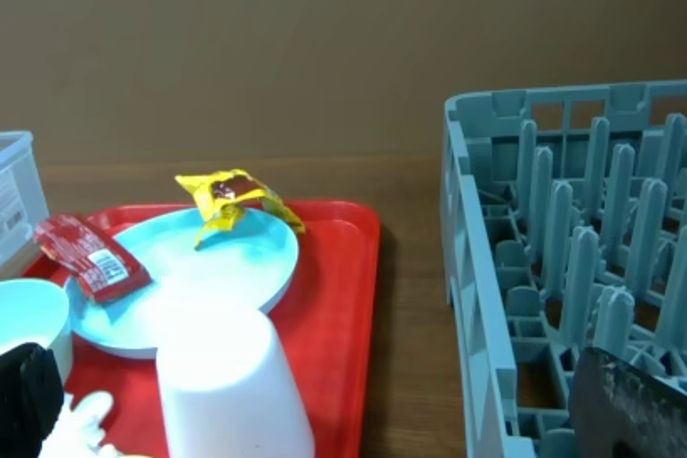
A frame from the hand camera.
(1) Would tapping the red wrapper located at (74, 242) from the right move it closer to the middle of the image?
Solution: no
(2) If only the right half of the picture were blacked out, would the red wrapper located at (74, 242) be mostly blacked out too?
Solution: no
(3) Suppose you trimmed away the left half of the picture. Would most of the blue plate located at (235, 272) remain?
Solution: no
